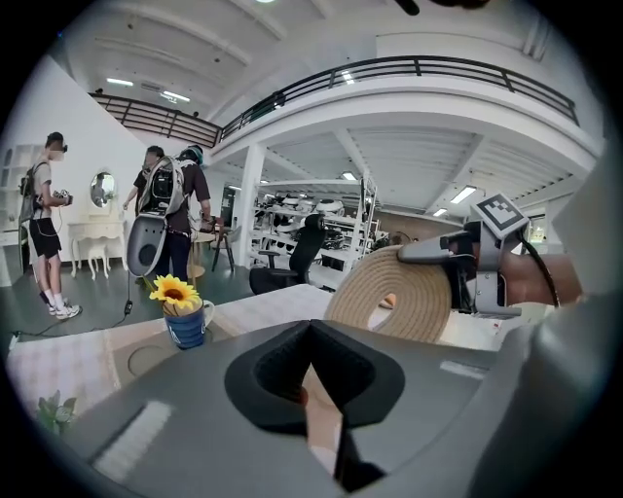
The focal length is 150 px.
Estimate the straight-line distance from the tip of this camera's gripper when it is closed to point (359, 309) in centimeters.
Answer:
12.3

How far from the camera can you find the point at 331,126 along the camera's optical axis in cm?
159.5

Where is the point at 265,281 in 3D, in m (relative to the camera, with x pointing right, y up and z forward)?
(-0.422, -0.316, 1.310)

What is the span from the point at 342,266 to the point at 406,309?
2.357m

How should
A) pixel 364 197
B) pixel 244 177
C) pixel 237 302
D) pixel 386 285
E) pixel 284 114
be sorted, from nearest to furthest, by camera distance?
pixel 386 285 < pixel 237 302 < pixel 364 197 < pixel 284 114 < pixel 244 177

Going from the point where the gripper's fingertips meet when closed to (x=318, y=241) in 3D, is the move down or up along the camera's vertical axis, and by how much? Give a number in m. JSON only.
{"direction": "up", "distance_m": 0.107}

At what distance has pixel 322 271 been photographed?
218.1 cm

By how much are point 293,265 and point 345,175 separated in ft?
8.342

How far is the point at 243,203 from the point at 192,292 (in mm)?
2559

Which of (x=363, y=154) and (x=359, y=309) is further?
(x=363, y=154)

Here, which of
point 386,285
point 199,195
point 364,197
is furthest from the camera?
point 364,197

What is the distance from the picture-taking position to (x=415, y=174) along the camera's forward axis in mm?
2754

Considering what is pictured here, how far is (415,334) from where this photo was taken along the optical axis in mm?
164

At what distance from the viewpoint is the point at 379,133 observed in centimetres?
181.4

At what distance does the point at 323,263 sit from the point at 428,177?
3.111 meters

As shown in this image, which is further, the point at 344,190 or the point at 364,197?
the point at 344,190

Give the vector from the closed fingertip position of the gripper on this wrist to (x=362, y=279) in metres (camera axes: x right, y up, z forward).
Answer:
(0.073, 0.003, 0.110)

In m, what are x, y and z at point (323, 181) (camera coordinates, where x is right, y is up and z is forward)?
(0.156, 0.804, 1.684)

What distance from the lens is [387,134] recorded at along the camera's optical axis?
177.8 centimetres

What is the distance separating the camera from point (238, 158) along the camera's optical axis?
302.9 centimetres

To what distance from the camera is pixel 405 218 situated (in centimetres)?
478.5

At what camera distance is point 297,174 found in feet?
13.352

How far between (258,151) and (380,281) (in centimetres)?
298.2

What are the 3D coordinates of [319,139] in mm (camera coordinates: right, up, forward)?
(166, 1989, 2336)

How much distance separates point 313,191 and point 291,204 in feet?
1.838

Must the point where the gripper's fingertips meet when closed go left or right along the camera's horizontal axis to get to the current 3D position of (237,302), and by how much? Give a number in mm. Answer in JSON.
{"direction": "left", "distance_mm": 269}
